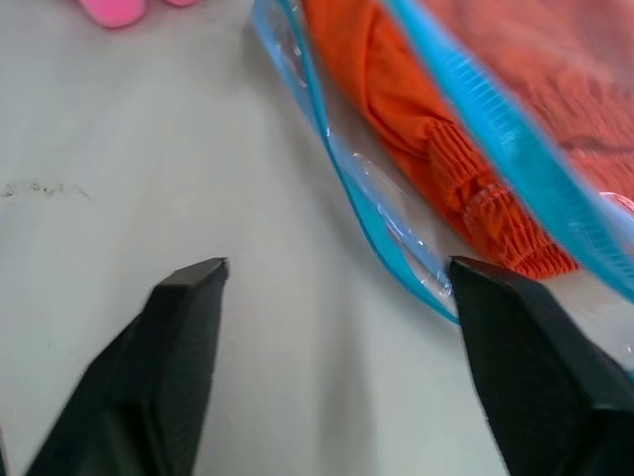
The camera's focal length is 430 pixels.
Prompt: Pixel [327, 388] closer than 4 inches to the lens? Answer yes or no.
Response: no

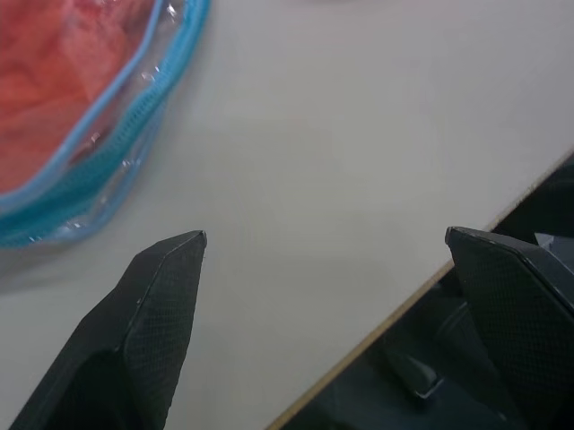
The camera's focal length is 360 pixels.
Prompt: Pixel [553, 325] closer than 4.9 inches to the lens? Answer yes or no.
Response: yes

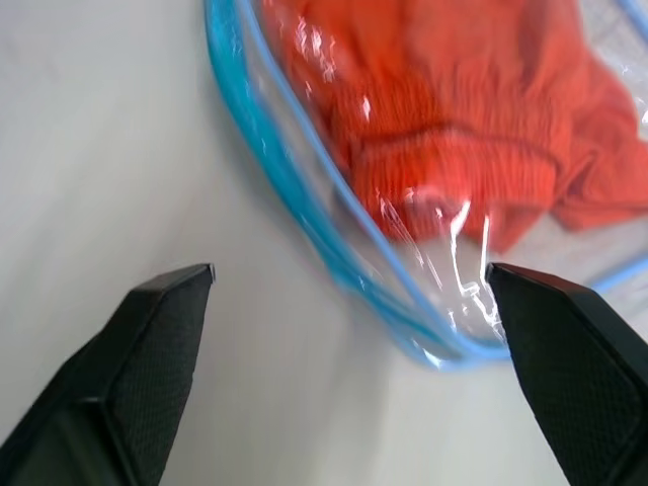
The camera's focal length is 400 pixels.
Prompt: Pixel [565, 215] closer than 10 inches to the lens? Answer yes or no.
Response: yes

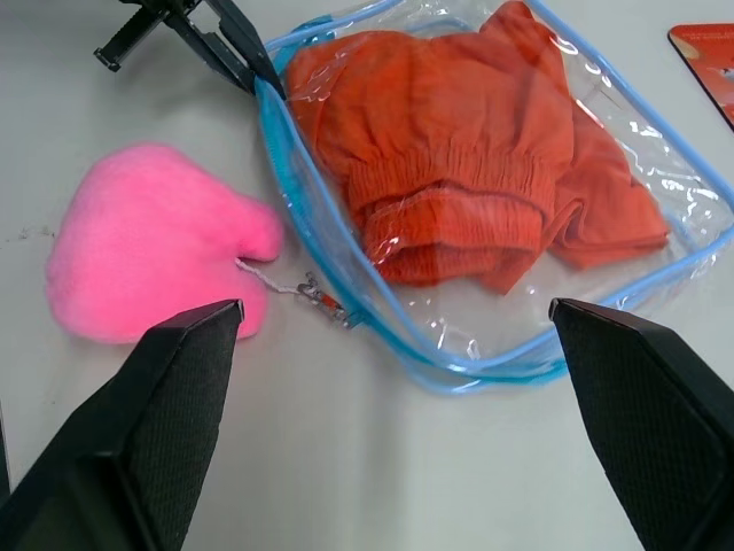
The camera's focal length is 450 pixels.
Prompt: Pixel [380, 53] closer than 22 inches to the lens? Answer yes or no.
Response: yes

